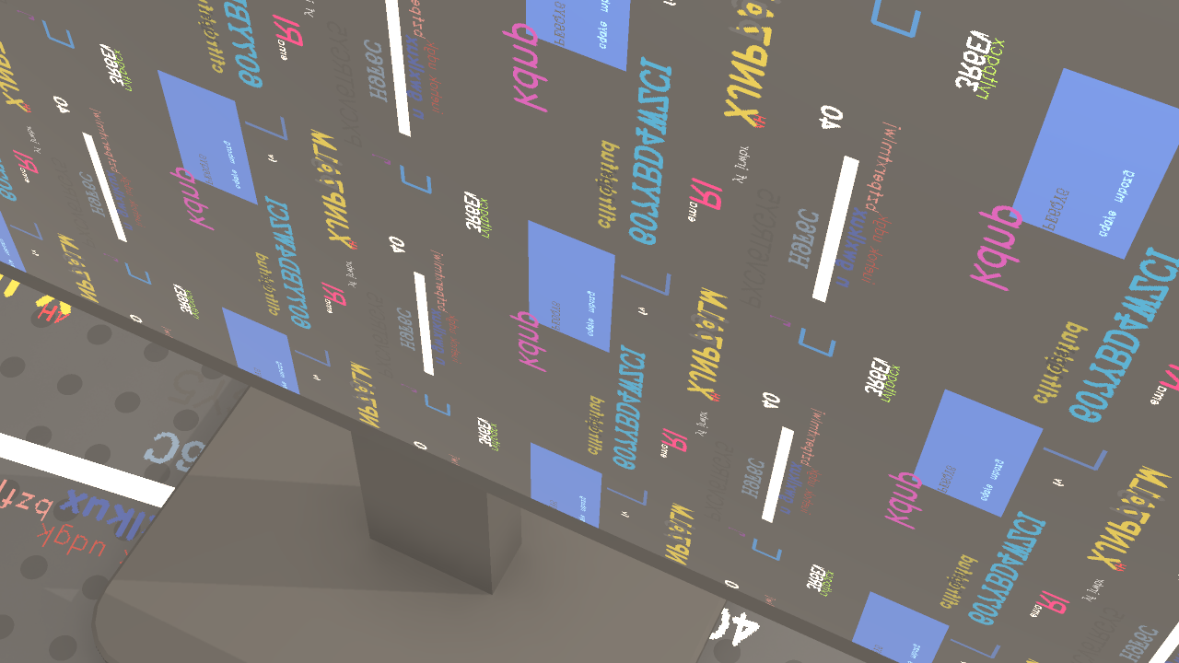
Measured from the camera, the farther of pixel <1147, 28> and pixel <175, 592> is pixel <175, 592>.
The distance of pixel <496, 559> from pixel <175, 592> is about 13 centimeters.
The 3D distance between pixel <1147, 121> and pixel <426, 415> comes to 29 centimeters.
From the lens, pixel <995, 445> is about 42 centimeters away.
